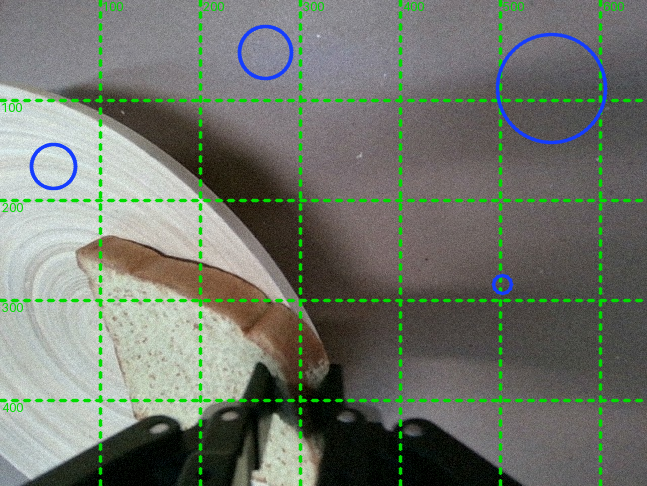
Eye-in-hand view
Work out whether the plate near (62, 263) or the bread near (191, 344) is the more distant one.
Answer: Of the plate near (62, 263) and the bread near (191, 344), the one farther from the camera is the plate.
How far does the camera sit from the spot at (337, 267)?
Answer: From the look of it, the spot at (337, 267) is 18.5 cm from the camera.
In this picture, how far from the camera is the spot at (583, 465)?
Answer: Measured from the camera, the spot at (583, 465) is 19.0 cm away.
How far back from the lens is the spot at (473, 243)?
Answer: The z-distance from the camera to the spot at (473, 243) is 16.1 cm.
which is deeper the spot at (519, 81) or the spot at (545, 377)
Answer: Of the spot at (519, 81) and the spot at (545, 377), the one with the larger depth is the spot at (545, 377).
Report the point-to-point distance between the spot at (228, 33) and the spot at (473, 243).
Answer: distance from the spot at (228, 33) to the spot at (473, 243) is roughly 13.1 cm
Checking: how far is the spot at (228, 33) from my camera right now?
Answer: The camera's distance to the spot at (228, 33) comes out to 15.6 cm.
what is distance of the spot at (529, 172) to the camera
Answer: The spot at (529, 172) has a depth from the camera of 14.5 cm.
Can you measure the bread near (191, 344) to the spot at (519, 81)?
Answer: The Euclidean distance from the bread near (191, 344) to the spot at (519, 81) measures 15.9 cm.
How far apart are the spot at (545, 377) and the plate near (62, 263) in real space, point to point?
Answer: The Euclidean distance from the spot at (545, 377) to the plate near (62, 263) measures 25.9 cm.
